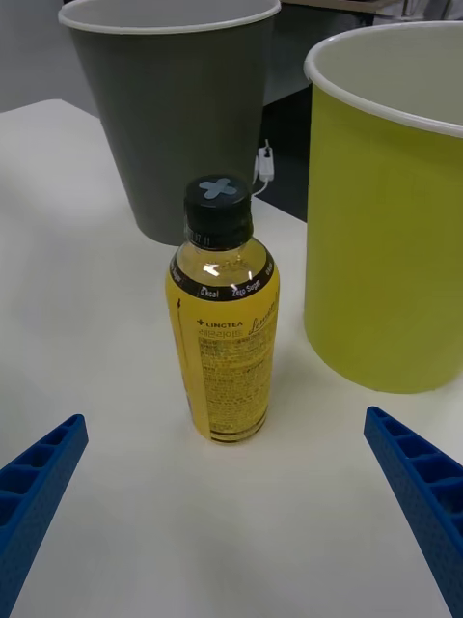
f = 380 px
Not the length, the width: how wide is the plastic bottle? (in cm) 5.8
I'm curious how wide the ribbed matt black cap is. (in cm) 2.9
If you stretched a string from the plastic bottle near (222,296) straight to the ribbed matt black cap near (217,210), how long would it be? (in cm) 4.1
